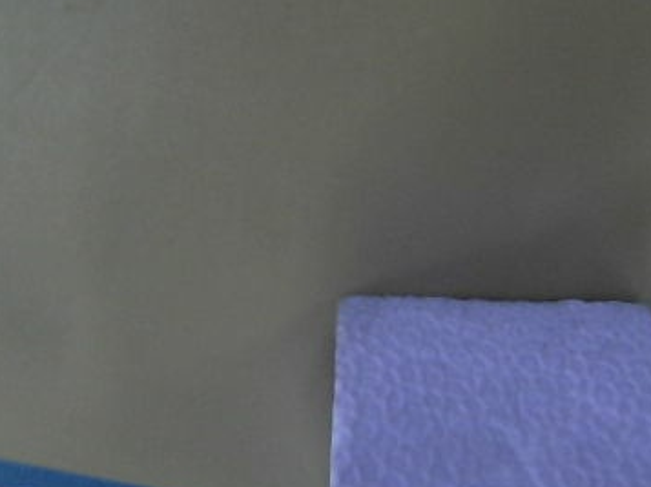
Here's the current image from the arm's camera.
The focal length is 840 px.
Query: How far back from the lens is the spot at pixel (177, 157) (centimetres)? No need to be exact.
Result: 14 centimetres
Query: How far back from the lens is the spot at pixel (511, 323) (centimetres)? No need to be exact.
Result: 15 centimetres
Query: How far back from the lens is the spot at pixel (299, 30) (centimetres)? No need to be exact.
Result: 13 centimetres
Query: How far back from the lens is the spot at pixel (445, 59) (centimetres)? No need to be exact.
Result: 13 centimetres
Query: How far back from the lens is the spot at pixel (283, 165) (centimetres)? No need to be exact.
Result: 14 centimetres
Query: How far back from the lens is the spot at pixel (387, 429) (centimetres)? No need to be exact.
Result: 13 centimetres
